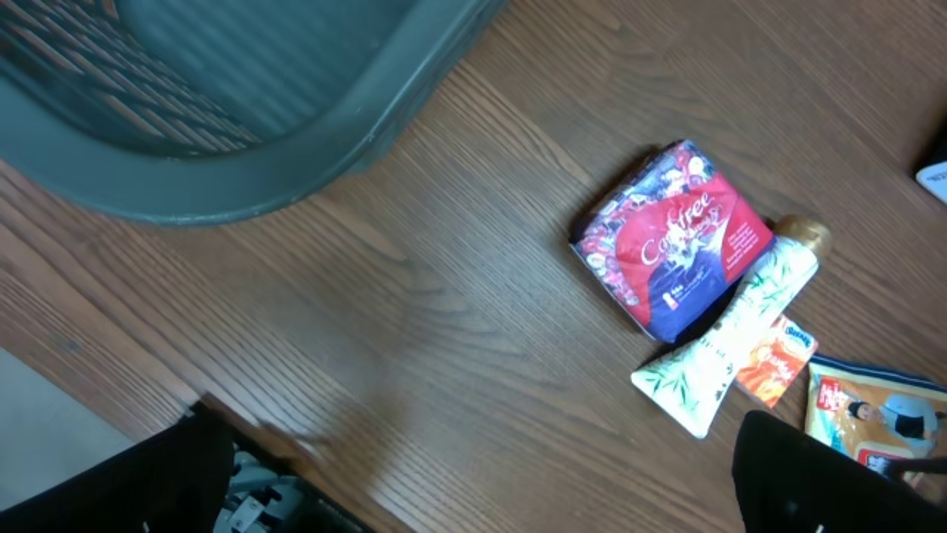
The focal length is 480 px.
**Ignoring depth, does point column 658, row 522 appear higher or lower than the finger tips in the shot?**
Lower.

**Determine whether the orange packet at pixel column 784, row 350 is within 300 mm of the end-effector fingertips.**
no

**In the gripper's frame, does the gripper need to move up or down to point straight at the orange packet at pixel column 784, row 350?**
Down.

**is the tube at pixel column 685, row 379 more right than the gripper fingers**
yes

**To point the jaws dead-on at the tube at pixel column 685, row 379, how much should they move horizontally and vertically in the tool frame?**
17.7 cm to the right / 19.0 cm down.

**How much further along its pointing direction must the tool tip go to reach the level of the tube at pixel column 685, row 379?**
Approx. 25.1 cm.

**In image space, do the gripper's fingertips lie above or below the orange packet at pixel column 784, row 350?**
Below.

